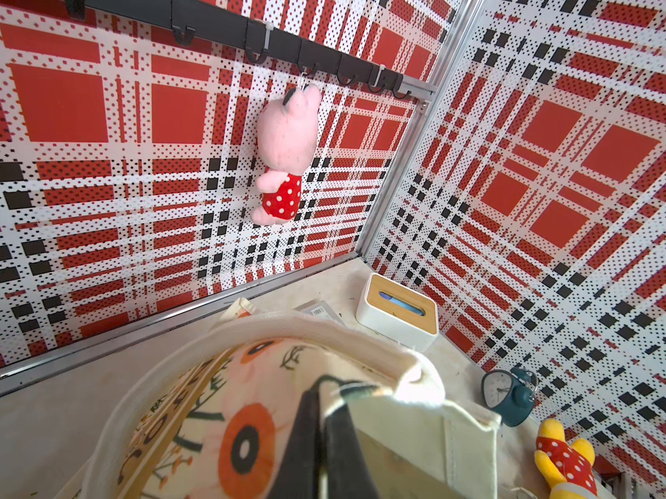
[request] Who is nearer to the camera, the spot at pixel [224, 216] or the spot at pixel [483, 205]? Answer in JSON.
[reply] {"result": "spot at pixel [224, 216]"}
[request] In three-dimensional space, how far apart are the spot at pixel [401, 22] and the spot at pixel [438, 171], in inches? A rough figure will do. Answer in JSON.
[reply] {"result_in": 13}
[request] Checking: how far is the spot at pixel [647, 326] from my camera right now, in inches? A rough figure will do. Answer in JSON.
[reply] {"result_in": 21}
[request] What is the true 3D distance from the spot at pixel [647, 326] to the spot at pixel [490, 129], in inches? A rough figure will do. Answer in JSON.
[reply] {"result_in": 18}
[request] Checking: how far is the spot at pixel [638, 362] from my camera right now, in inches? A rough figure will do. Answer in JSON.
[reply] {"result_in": 22}
